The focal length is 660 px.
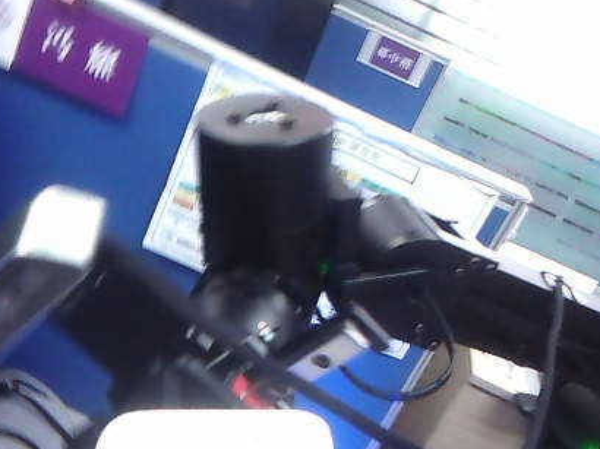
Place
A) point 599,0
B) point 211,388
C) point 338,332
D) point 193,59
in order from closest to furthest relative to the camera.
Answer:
point 211,388 → point 338,332 → point 193,59 → point 599,0

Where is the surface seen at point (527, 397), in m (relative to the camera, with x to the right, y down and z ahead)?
(0.515, 0.392, 1.516)

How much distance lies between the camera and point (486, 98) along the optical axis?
1821 mm

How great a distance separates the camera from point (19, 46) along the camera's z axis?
65.2 centimetres

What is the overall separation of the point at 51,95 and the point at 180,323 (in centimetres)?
49.5

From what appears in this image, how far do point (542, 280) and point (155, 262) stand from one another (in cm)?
44.7

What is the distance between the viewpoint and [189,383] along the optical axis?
22.9 cm

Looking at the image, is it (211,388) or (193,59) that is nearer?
(211,388)

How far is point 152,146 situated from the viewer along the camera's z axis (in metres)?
0.665

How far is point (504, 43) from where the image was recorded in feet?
5.826

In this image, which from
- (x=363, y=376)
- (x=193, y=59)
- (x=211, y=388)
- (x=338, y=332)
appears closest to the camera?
(x=211, y=388)

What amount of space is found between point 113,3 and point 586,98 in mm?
1475

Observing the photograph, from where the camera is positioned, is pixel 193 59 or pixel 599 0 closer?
pixel 193 59

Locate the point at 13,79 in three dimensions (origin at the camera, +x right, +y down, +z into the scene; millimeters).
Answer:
(-287, -145, 666)

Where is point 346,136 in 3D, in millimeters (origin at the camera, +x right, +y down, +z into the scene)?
(43, -83, 630)

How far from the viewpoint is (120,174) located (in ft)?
2.232

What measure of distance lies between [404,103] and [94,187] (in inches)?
49.64

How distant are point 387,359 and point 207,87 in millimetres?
335

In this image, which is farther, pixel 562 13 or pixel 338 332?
pixel 562 13

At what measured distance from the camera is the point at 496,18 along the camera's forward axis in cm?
176.6

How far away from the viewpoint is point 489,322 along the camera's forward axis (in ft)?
1.131

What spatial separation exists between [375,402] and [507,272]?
424mm

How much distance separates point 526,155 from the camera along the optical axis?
72.33 inches
